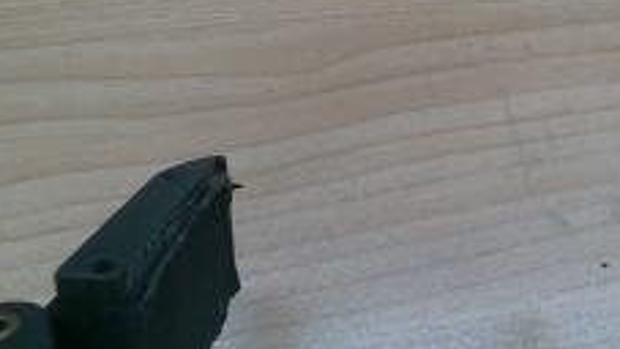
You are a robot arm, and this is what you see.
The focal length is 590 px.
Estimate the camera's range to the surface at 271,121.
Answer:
The surface at 271,121 sits about 14.8 centimeters away.
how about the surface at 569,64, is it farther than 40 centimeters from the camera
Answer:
No
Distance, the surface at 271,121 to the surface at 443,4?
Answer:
6.1 centimeters or so.
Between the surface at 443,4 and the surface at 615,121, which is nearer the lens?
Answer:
That's the surface at 615,121.
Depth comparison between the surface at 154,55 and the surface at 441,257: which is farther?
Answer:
I think the surface at 154,55.
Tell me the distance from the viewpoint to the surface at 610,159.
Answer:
Estimated at 13.6 centimeters.
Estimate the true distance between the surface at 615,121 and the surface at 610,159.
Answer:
~1.2 centimeters
